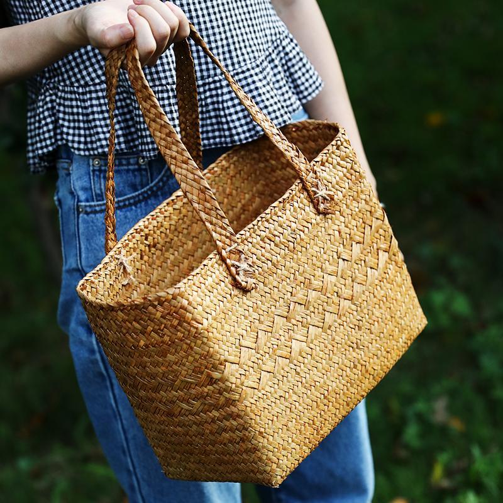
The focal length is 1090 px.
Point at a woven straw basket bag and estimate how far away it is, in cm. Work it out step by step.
Pixel: (247, 290)
Edges: (193, 29), (259, 482)
Apparent size = sqrt((259 - 193)**2 + (482 - 29)**2) = 458 px
Actual size ~ 52.6 cm
Distance from the camera = focal length * actual size / apparent size = 1090 * 52.6 / 458 = 125.2 cm
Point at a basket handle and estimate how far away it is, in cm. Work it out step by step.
Pixel: (188, 163)
Edges: (107, 57), (254, 281)
Apparent size = sqrt((254 - 107)**2 + (281 - 57)**2) = 268 px
Actual size ~ 29.3 cm
Distance from the camera = focal length * actual size / apparent size = 1090 * 29.3 / 268 = 119.2 cm
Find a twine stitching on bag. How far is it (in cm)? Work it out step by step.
Pixel: (125, 266)
Edges: (121, 248), (130, 282)
Apparent size = sqrt((130 - 121)**2 + (282 - 248)**2) = 35 px
Actual size ~ 4.2 cm
Distance from the camera = focal length * actual size / apparent size = 1090 * 4.2 / 35 = 130.8 cm
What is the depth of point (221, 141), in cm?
138.2
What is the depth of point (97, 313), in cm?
119.8
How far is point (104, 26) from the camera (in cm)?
116.8
